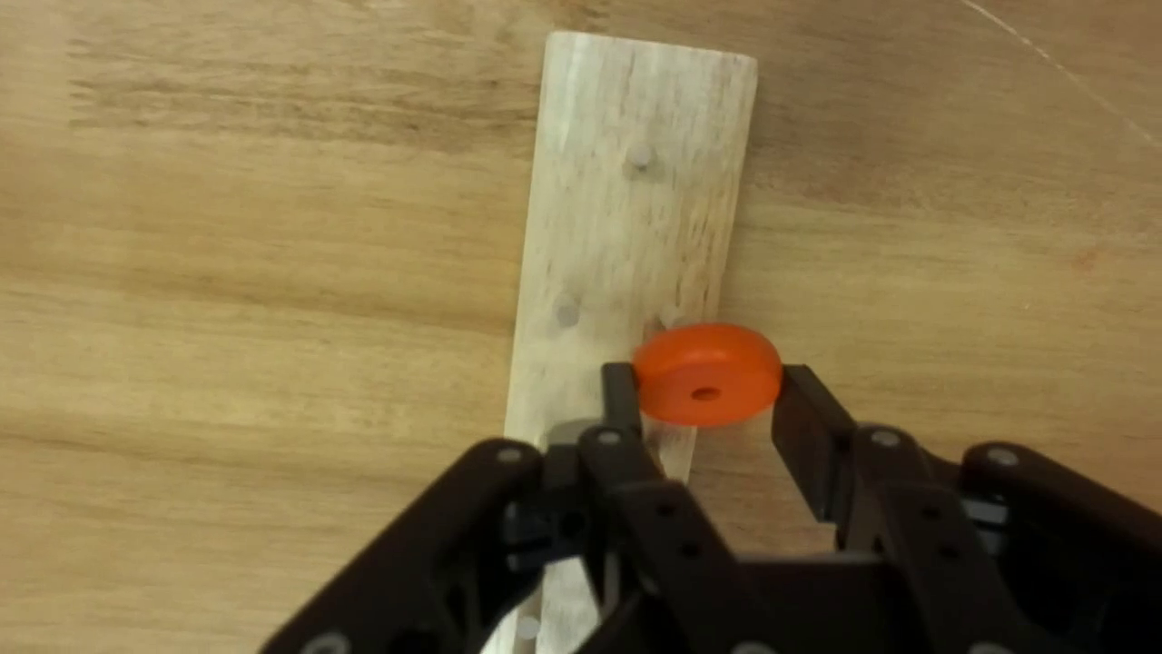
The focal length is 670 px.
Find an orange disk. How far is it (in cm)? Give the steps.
Pixel: (708, 377)
Endpoints: (639, 384), (781, 365)
Size in pixels = √((781 − 639)² + (384 − 365)²) = 143 px
Actual size ≈ 3.3 cm
Distance from the camera = focal length × actual size ÷ size in pixels = 670 × 3.3 ÷ 143 = 15.5 cm
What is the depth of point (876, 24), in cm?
17.7
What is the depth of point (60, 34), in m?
0.168
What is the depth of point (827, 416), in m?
0.137
